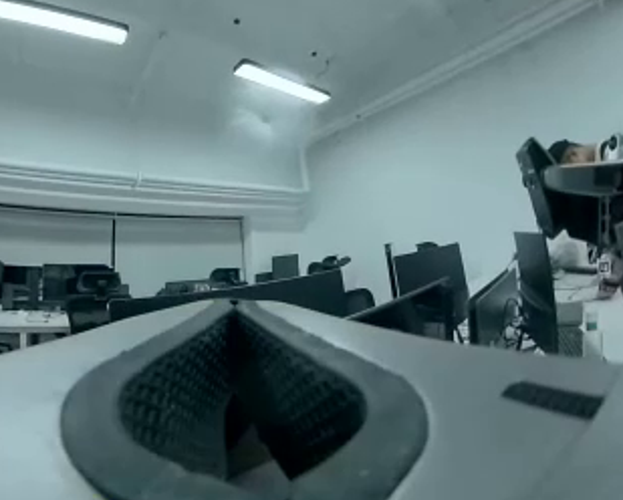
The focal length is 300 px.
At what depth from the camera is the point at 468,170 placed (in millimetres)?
3345

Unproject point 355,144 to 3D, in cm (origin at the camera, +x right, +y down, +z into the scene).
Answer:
(66.9, -145.7, 418.8)

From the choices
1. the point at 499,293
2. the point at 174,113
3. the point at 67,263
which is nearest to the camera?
the point at 499,293

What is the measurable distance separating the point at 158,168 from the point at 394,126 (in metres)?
3.056

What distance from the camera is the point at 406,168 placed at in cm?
379.0

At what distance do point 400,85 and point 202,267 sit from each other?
11.446ft

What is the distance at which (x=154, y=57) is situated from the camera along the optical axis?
88.58 inches

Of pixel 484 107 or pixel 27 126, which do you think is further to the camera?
pixel 484 107

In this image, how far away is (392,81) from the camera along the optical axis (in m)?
3.577

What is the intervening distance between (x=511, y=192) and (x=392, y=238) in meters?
1.486

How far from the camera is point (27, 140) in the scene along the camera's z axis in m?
2.078

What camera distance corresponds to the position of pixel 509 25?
7.982 feet

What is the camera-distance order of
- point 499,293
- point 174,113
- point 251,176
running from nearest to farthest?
point 499,293 → point 174,113 → point 251,176

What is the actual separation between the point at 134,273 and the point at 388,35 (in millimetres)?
4169

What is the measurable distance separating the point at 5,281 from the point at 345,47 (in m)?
4.566

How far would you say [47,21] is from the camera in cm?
113.3

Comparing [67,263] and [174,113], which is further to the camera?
[174,113]

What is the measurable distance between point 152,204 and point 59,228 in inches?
44.49

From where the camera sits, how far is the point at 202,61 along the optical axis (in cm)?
273.6

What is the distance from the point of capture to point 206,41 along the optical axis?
2.270m

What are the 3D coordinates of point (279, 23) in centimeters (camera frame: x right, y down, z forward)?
(-22.8, -223.5, 246.9)

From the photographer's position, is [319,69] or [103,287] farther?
[319,69]

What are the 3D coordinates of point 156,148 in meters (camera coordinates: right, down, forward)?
(-1.800, -1.130, 3.088)
